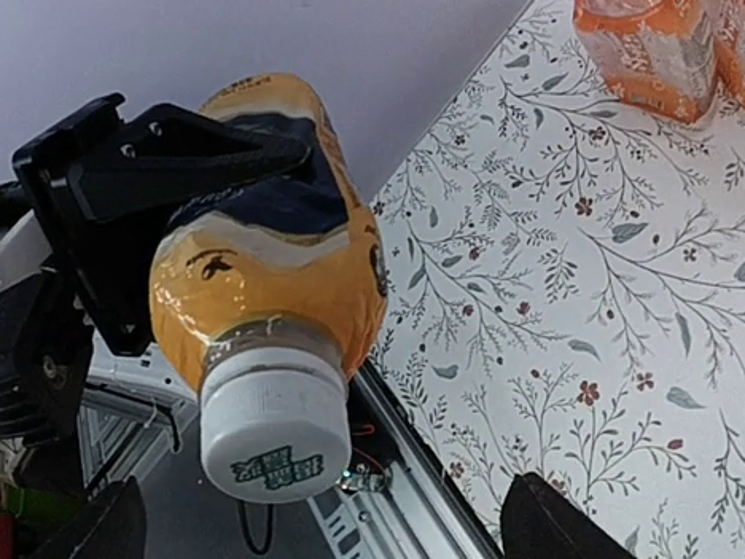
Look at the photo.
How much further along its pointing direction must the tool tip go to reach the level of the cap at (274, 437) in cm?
0.8 cm
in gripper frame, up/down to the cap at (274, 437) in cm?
1.2 cm up
